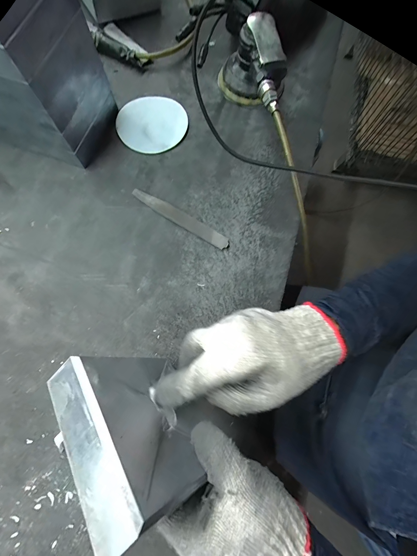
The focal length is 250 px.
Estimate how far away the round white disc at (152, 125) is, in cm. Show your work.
Edges: (115, 125), (188, 125)
Actual size parallel to the image plane ~ 12.5 cm
Size in pixels = 188 - 115 = 73 px
Distance = focal length * actual size / size in pixels = 250 * 12.5 / 73 = 42.8 cm
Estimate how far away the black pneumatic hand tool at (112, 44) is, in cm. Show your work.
Edges: (88, 26), (138, 60)
Actual size parallel to the image plane ~ 11.0 cm
Size in pixels = sqrt((138 - 88)**2 + (60 - 26)**2) = 60 px
Distance = focal length * actual size / size in pixels = 250 * 11.0 / 60 = 45.8 cm
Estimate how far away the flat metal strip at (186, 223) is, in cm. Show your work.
Edges: (133, 191), (228, 246)
Actual size parallel to the image plane ~ 16.5 cm
Size in pixels = sqrt((228 - 133)**2 + (246 - 191)**2) = 110 px
Distance = focal length * actual size / size in pixels = 250 * 16.5 / 110 = 37.5 cm
